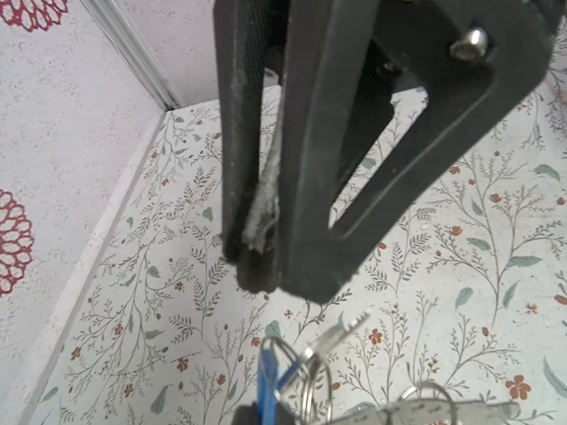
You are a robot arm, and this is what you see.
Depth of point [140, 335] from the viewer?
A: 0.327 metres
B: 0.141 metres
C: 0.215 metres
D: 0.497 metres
D
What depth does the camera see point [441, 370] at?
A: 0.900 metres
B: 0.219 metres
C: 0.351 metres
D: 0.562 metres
C
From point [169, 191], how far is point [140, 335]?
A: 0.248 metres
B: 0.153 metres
A
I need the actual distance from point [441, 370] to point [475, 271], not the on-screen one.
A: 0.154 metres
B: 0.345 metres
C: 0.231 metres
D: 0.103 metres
D
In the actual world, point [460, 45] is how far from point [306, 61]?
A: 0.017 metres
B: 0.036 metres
B
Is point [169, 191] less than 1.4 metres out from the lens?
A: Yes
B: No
A
